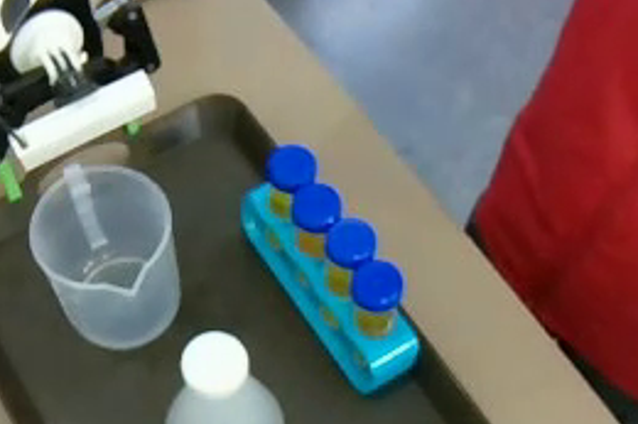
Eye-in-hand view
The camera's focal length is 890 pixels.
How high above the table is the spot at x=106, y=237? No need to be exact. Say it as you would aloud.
Forty-seven millimetres.
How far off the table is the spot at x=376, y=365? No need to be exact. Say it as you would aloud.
Fifty-five millimetres.
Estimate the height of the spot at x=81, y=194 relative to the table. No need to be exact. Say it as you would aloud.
Ninety-nine millimetres.
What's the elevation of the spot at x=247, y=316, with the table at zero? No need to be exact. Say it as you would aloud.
Zero millimetres.
